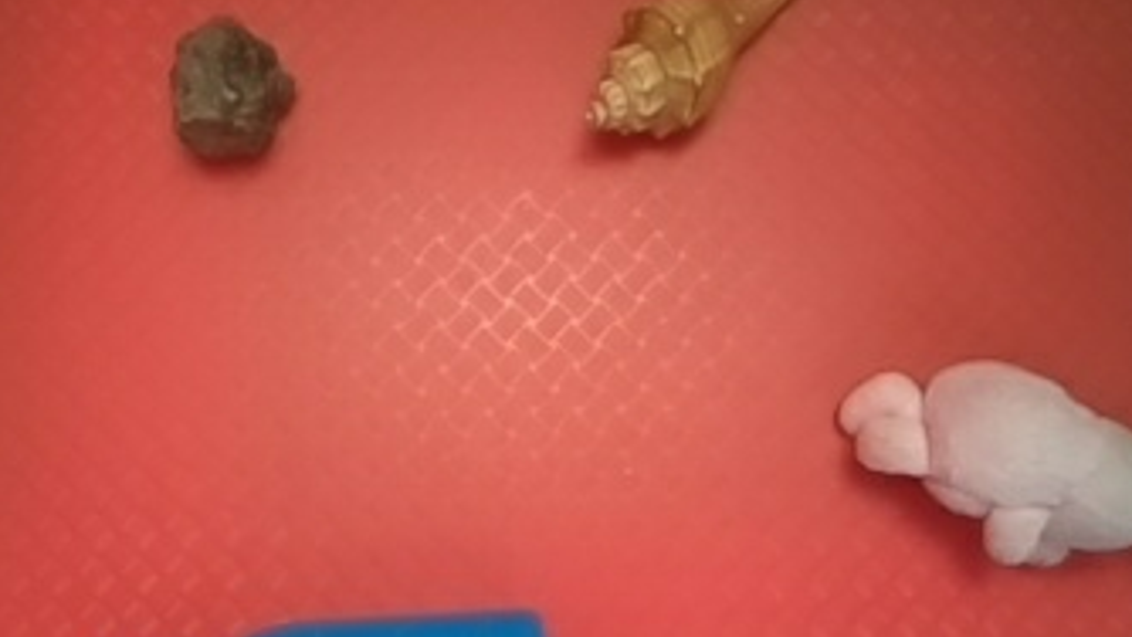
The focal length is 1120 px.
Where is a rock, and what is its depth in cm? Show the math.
Pixel: (235, 86)
Endpoints: (232, 18), (232, 164)
Size in the image = 164 − 18 = 146 px
True size ≈ 3.7 cm
Distance from the camera = focal length × true size ÷ size in the image = 1120 × 3.7 ÷ 146 = 28.4 cm
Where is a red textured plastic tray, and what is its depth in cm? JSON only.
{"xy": [496, 425], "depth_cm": 29.5}
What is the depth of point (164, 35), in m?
0.30
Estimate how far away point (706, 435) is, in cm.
29.4
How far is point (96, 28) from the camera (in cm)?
30.5
